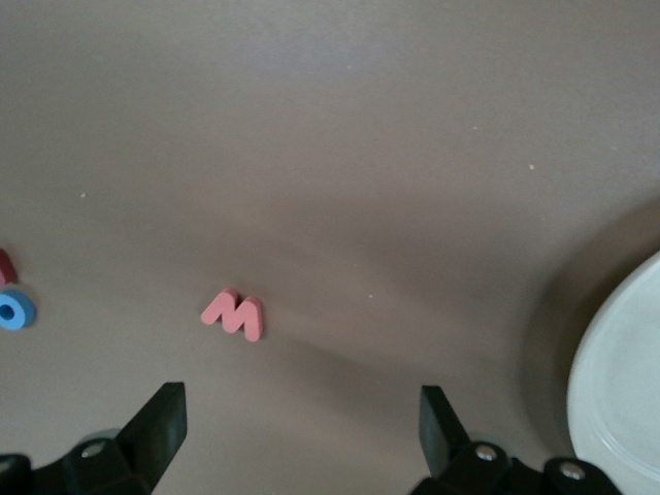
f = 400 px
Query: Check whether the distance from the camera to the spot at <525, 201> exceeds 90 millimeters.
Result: yes
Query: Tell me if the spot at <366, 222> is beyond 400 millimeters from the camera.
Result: no
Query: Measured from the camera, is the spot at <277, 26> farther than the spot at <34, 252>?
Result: no
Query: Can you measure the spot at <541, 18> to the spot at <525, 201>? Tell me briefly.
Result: It's about 82 millimeters.
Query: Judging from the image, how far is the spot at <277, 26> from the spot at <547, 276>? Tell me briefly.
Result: The distance is about 183 millimeters.
